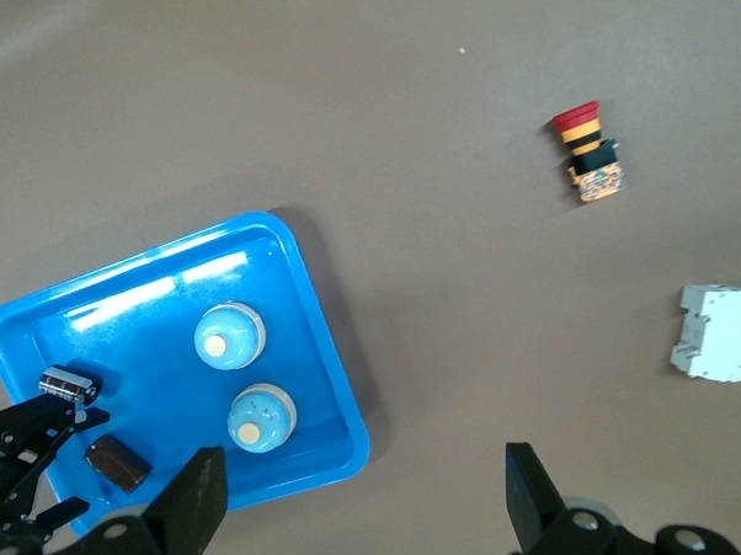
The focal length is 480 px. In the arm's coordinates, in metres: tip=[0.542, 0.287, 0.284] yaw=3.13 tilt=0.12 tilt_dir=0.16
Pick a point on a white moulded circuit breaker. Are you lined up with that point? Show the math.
White moulded circuit breaker: pixel (729, 334)
Where the gripper would land: (419, 301)
Gap right in the picture ≈ 0.259 m
Gap up in the picture ≈ -0.019 m
Picture right, in the arm's axes = (cos(yaw), sin(yaw)) = (cos(3.13), sin(3.13)) = (-1.000, 0.012)
Picture up, in the arm's axes = (-sin(yaw), cos(yaw)) = (-0.012, -1.000)
Move = gap right × picture right + gap up × picture up = 0.259 × (-1.000, 0.012) + (-0.019) × (-0.012, -1.000) = (-0.259, 0.022) m
Goal = tip + move = (0.542, 0.287) + (-0.259, 0.022) = (0.283, 0.309) m
Distance to move = √((-0.259)² + 0.022²) = 0.260 m
Lined up (within 0.02 m)? 0.260 ≥ 0.02, so no
